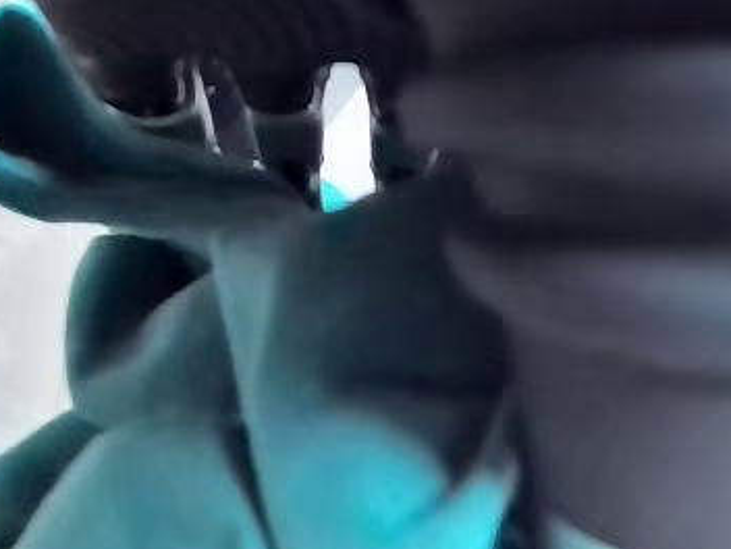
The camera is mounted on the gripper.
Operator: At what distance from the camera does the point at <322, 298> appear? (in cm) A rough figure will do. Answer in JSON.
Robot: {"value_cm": 7}
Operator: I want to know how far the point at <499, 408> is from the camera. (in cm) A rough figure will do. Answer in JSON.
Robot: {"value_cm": 6}
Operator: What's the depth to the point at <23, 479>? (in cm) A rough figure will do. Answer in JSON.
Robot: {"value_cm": 9}
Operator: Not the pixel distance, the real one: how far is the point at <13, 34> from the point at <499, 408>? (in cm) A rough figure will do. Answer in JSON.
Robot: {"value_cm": 8}
